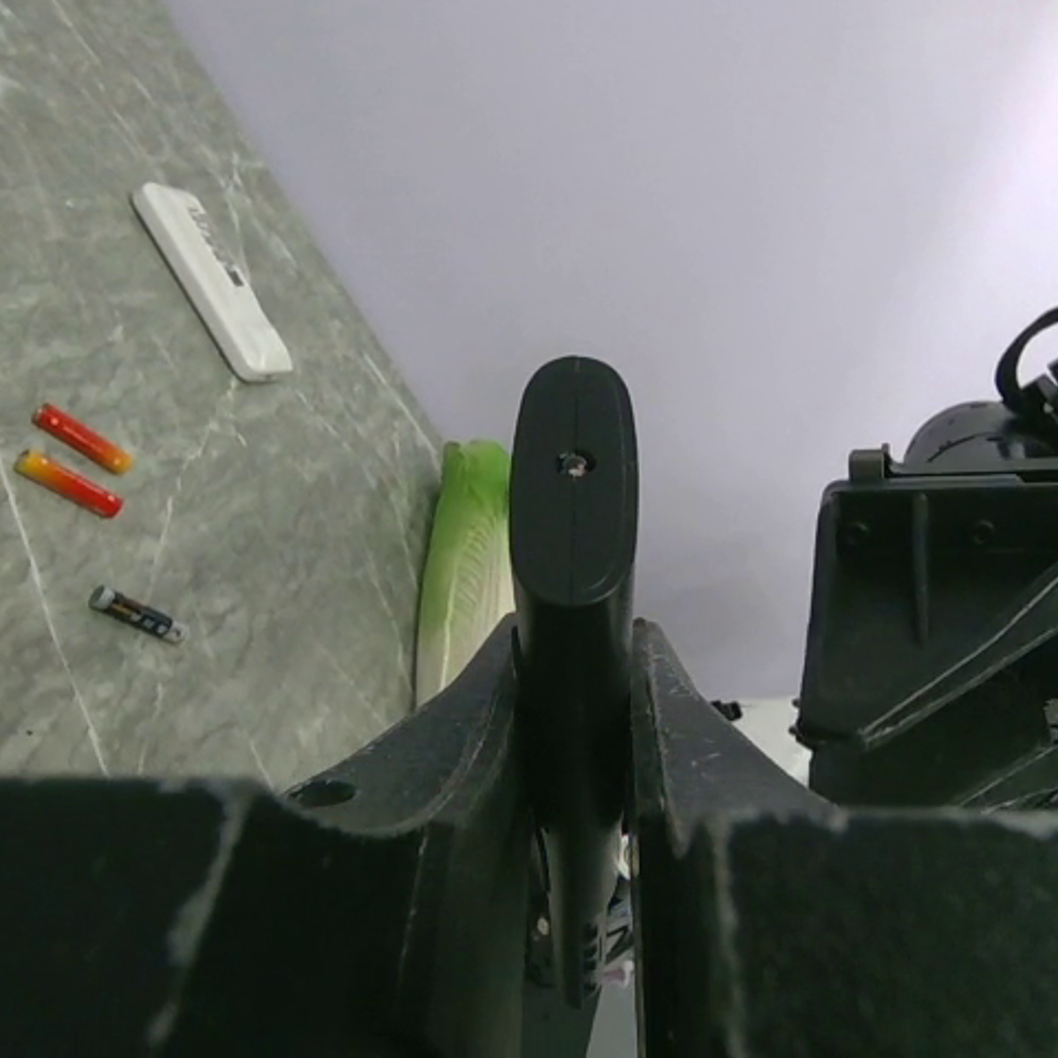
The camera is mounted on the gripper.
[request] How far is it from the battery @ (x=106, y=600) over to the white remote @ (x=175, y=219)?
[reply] The direct distance between the battery @ (x=106, y=600) and the white remote @ (x=175, y=219) works out to 27.8 centimetres.
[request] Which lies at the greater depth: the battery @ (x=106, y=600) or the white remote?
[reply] When the battery @ (x=106, y=600) and the white remote are compared by camera distance, the farther is the white remote.
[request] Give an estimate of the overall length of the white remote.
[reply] Measured end to end, the white remote is approximately 13.4 centimetres.
